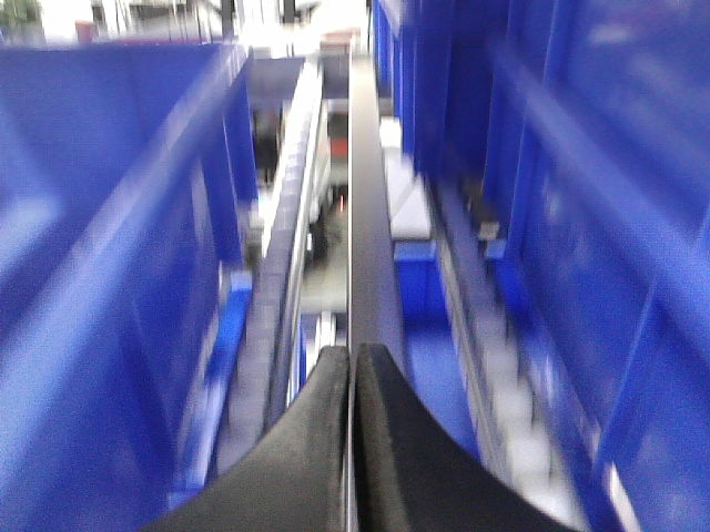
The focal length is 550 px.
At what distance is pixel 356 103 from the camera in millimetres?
779

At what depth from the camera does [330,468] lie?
0.071 meters

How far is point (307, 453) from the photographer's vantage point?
75 millimetres

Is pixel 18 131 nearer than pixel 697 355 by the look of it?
No

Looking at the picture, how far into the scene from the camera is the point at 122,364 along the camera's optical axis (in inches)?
8.87

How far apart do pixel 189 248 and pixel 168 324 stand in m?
0.062

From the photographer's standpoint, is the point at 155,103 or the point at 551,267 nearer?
the point at 551,267

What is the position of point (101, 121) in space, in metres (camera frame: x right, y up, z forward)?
(-0.233, 0.116, 0.508)

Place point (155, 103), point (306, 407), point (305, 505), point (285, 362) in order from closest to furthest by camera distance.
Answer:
point (305, 505)
point (306, 407)
point (285, 362)
point (155, 103)

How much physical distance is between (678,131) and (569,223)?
0.112 metres

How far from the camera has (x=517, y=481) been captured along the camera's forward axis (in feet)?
1.017

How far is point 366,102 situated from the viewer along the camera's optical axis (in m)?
0.775

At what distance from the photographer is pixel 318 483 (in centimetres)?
6.7

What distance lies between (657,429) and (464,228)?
29.9cm

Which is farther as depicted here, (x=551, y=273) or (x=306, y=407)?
(x=551, y=273)

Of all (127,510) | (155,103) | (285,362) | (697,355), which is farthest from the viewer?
(155,103)

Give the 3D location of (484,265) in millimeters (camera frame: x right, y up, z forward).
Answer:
(112, -15, 475)

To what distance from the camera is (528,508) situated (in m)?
0.064

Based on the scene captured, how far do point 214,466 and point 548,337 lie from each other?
0.785ft

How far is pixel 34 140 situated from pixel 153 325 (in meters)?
0.353

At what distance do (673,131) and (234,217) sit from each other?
0.306 m

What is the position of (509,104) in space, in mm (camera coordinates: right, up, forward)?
(127, 118, 452)

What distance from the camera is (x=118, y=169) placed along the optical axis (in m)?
0.534
